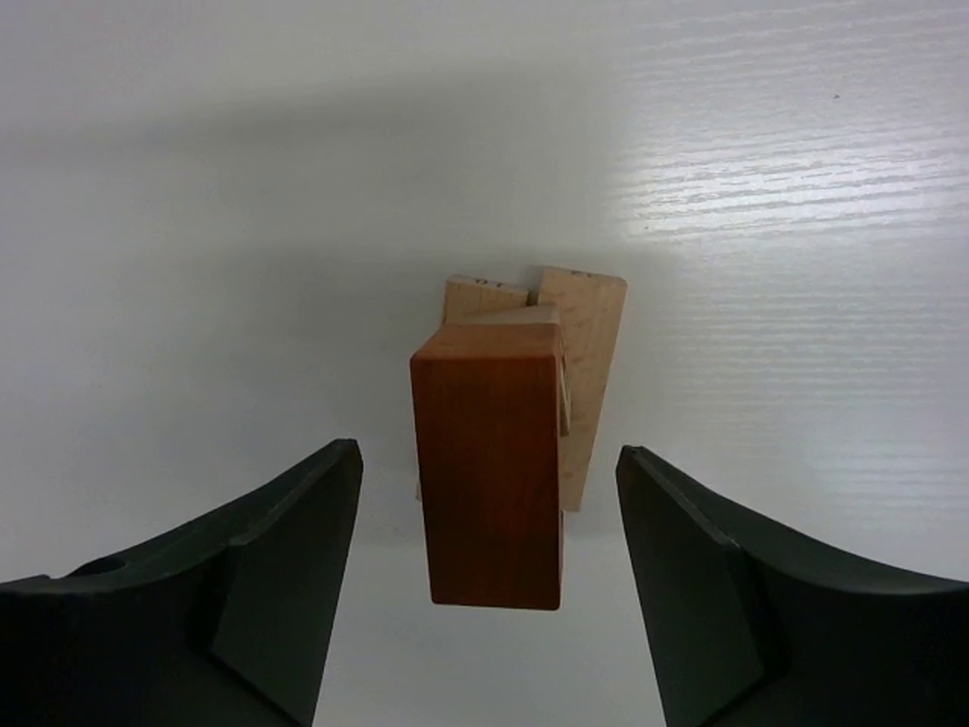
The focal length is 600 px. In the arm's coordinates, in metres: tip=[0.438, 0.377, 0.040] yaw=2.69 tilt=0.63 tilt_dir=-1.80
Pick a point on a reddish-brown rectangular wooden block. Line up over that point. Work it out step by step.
Reddish-brown rectangular wooden block: at (482, 379)
Where the gripper would land: (484, 457)
Offset right in the picture ≈ 0.005 m
Offset up in the picture ≈ 0.027 m
Picture right, in the arm's axes = (cos(yaw), sin(yaw)) = (cos(2.69), sin(2.69)) = (-0.900, 0.436)
Picture up, in the arm's axes = (-sin(yaw), cos(yaw)) = (-0.436, -0.900)
Move = offset right * picture right + offset up * picture up = 0.005 * (-0.900, 0.436) + 0.027 * (-0.436, -0.900) = (-0.016, -0.022) m
New position = tip + move = (0.438, 0.377) + (-0.016, -0.022) = (0.422, 0.355) m
Length of the move = sqrt((-0.016)^2 + (-0.022)^2) = 0.027 m
Lined up already (within 0.02 m)? 0.027 >= 0.02, so no
